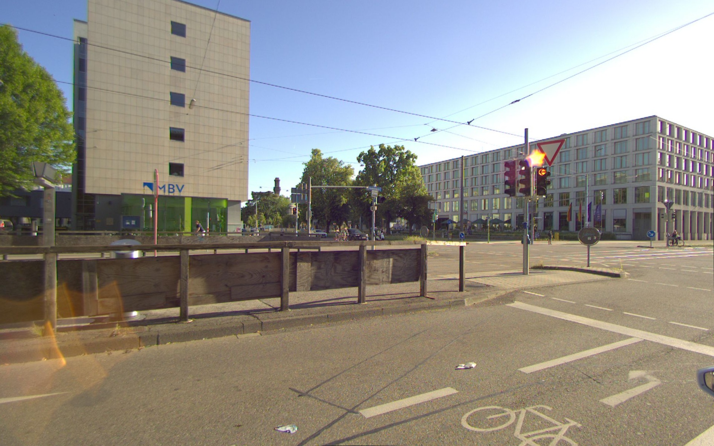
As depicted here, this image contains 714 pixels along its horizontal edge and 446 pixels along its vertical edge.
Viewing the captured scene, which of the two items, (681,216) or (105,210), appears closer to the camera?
(105,210)

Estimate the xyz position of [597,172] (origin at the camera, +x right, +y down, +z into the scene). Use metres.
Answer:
(50.91, -10.90, 78.42)

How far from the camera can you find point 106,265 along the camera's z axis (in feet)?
15.1

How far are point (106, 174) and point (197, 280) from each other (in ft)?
114

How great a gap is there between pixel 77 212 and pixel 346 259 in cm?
4942

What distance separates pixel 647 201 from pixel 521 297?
81462 millimetres

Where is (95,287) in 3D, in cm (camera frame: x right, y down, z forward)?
(-329, 73, 456)

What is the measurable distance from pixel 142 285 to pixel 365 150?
6385 centimetres

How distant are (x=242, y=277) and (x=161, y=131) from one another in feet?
117

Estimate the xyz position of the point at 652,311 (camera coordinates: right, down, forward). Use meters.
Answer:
(5.38, 1.52, 6.75)

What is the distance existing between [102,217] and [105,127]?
774cm

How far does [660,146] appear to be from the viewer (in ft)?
235

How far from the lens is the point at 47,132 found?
2556 cm

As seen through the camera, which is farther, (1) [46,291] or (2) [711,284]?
(2) [711,284]

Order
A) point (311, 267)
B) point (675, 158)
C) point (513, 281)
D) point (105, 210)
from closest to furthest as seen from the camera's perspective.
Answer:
point (311, 267) < point (513, 281) < point (105, 210) < point (675, 158)

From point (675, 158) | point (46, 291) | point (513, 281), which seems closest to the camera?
point (46, 291)

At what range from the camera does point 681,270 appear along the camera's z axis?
504 inches

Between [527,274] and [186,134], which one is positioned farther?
[186,134]

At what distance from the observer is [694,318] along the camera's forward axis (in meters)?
6.25

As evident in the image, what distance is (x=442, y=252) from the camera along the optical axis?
2005cm

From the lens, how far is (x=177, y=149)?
3578 centimetres

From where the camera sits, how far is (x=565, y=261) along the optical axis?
1552 cm

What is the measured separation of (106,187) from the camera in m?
32.9
